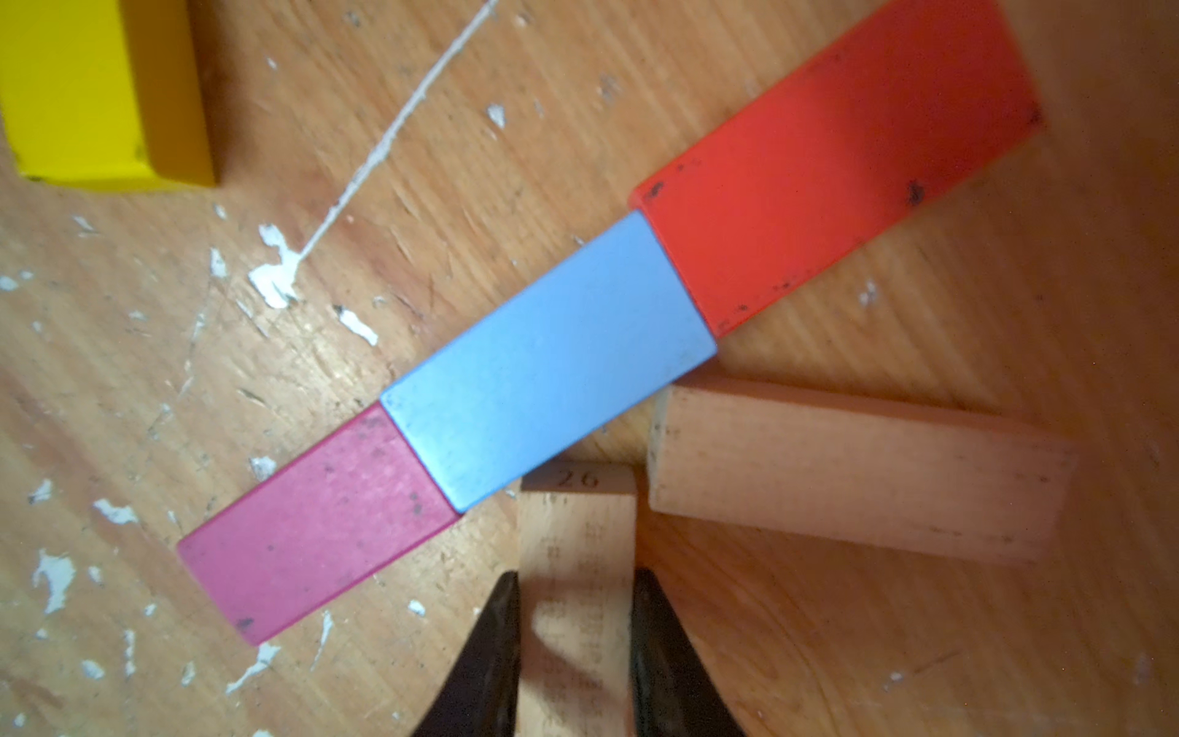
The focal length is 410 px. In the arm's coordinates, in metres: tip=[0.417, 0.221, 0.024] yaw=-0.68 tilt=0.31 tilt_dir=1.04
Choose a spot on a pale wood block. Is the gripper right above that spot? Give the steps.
Pale wood block: at (578, 529)
Going straight down, the gripper lands at: (579, 594)
Error right in the picture ~ 0.000 m
Error up in the picture ~ 0.021 m
Picture right, in the arm's axes = (cos(yaw), sin(yaw)) = (cos(-0.68), sin(-0.68)) = (0.778, -0.629)
Picture up, in the arm's axes = (-sin(yaw), cos(yaw)) = (0.629, 0.778)
Move = error right * picture right + error up * picture up = 0.000 * (0.778, -0.629) + 0.021 * (0.629, 0.778) = (0.013, 0.016) m
New position = tip + move = (0.417, 0.221) + (0.013, 0.016) = (0.430, 0.237) m
Distance to move = sqrt(0.013**2 + 0.016**2) = 0.021 m
Lined up (within 0.02 m)? 0.021 >= 0.02, so no
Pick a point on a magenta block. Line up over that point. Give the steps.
Magenta block: at (311, 517)
Going straight down, the gripper lands at: (579, 594)
Error right in the picture ~ -0.057 m
Error up in the picture ~ 0.020 m
Picture right, in the arm's axes = (cos(yaw), sin(yaw)) = (cos(-0.68), sin(-0.68)) = (0.778, -0.629)
Picture up, in the arm's axes = (-sin(yaw), cos(yaw)) = (0.629, 0.778)
Move = error right * picture right + error up * picture up = -0.057 * (0.778, -0.629) + 0.020 * (0.629, 0.778) = (-0.032, 0.051) m
New position = tip + move = (0.417, 0.221) + (-0.032, 0.051) = (0.385, 0.272) m
Distance to move = sqrt((-0.032)**2 + 0.051**2) = 0.060 m
Lined up before the move (within 0.02 m)? 0.060 >= 0.02, so no
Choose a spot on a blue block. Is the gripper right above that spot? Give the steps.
Blue block: at (548, 357)
Going straight down, the gripper lands at: (579, 594)
Error right in the picture ~ -0.006 m
Error up in the picture ~ 0.053 m
Picture right, in the arm's axes = (cos(yaw), sin(yaw)) = (cos(-0.68), sin(-0.68)) = (0.778, -0.629)
Picture up, in the arm's axes = (-sin(yaw), cos(yaw)) = (0.629, 0.778)
Move = error right * picture right + error up * picture up = -0.006 * (0.778, -0.629) + 0.053 * (0.629, 0.778) = (0.029, 0.045) m
New position = tip + move = (0.417, 0.221) + (0.029, 0.045) = (0.446, 0.266) m
Distance to move = sqrt(0.029**2 + 0.045**2) = 0.054 m
Lined up (within 0.02 m)? 0.054 >= 0.02, so no
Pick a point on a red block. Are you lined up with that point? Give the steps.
Red block: at (830, 161)
Going straight down, the gripper lands at: (579, 594)
Error right in the picture ~ 0.042 m
Error up in the picture ~ 0.086 m
Picture right, in the arm's axes = (cos(yaw), sin(yaw)) = (cos(-0.68), sin(-0.68)) = (0.778, -0.629)
Picture up, in the arm's axes = (-sin(yaw), cos(yaw)) = (0.629, 0.778)
Move = error right * picture right + error up * picture up = 0.042 * (0.778, -0.629) + 0.086 * (0.629, 0.778) = (0.087, 0.040) m
New position = tip + move = (0.417, 0.221) + (0.087, 0.040) = (0.504, 0.261) m
Distance to move = sqrt(0.087**2 + 0.040**2) = 0.096 m
Lined up (within 0.02 m)? 0.096 >= 0.02, so no
